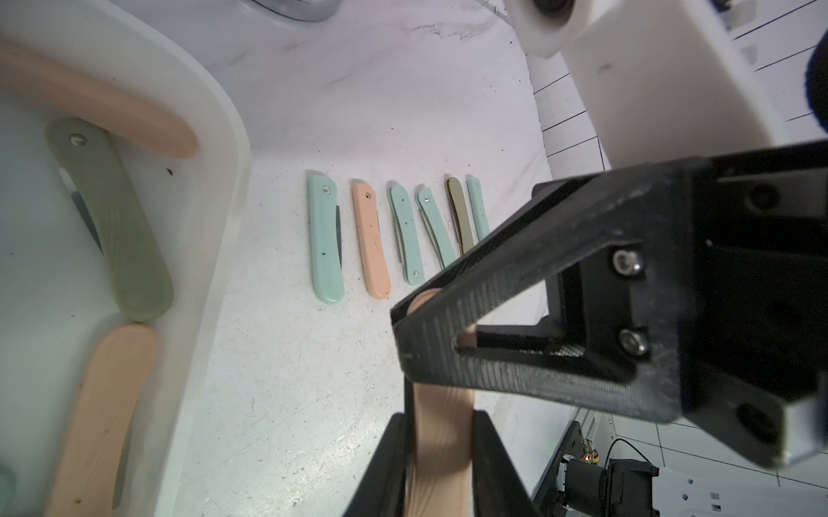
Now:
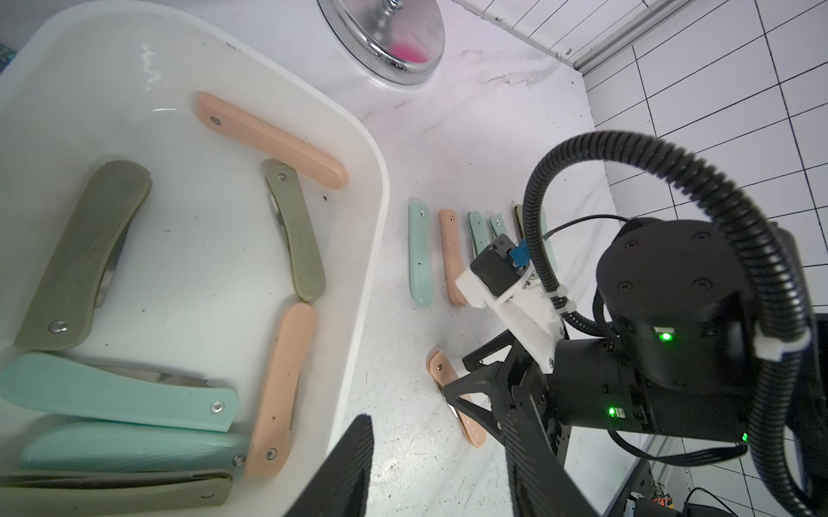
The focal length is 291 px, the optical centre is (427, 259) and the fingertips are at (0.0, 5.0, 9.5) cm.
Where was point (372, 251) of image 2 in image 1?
[223, 243]
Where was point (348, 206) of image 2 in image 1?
[202, 182]
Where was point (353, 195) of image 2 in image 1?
[207, 165]
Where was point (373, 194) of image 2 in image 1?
[227, 161]
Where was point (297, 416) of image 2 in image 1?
[128, 486]
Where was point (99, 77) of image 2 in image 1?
out of view
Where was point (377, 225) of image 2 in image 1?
[231, 204]
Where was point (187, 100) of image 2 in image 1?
out of view
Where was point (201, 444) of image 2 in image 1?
out of view
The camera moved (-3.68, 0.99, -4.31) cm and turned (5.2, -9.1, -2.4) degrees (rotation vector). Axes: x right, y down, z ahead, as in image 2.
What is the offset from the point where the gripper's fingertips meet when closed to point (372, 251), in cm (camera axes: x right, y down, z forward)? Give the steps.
In image 1: (223, 243)
Lens distortion: small
Without the rotation = (223, 243) rotated by (-5.2, 9.1, 2.4) degrees = (286, 263)
Disparity in x = 286 − 372 = -86 px
Pixels from centre = 286 − 427 = -141 px
Depth = (focal length × move right − pixels from centre × move ahead) / disparity = (291 × (-3.68) − (-141) × (-4.31)) / (-86) = (-1070.88 − 607.71) / (-86) = -1678.59 / (-86) = 19.5 cm
Right of the camera = (x − centre x) × depth / focal length = (372 − 427) × 19.5 / 291 = -3.7 cm
Down from the camera = (y − centre y) × depth / focal length = (251 − 259) × 19.5 / 291 = -0.5 cm
Offset = (right, down, depth) − fingertips = (-3.7, -0.5, 19.5) − (0.0, 5.0, 9.5) = (-3.7, -5.5, 10.0) cm
Is that point where the fingertips would close? no
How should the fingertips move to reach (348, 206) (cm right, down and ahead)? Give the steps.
In image 1: (202, 182)
Lens distortion: small
Without the rotation = (202, 182) rotated by (-5.2, 9.1, 2.4) degrees = (274, 208)
Disparity in x = 274 − 348 = -74 px
Pixels from centre = 274 − 427 = -153 px
Depth = (focal length × move right − pixels from centre × move ahead) / disparity = (291 × (-3.68) − (-153) × (-4.31)) / (-74) = (-1070.88 − 659.43) / (-74) = -1730.31 / (-74) = 23.4 cm
Right of the camera ≈ -6.4 cm
Down from the camera ≈ -4.0 cm
Offset = (right, down, depth) − fingertips = (-6.4, -4.0, 23.4) − (0.0, 5.0, 9.5) = (-6.4, -9.0, 13.9) cm
Is that point where the fingertips would close? no
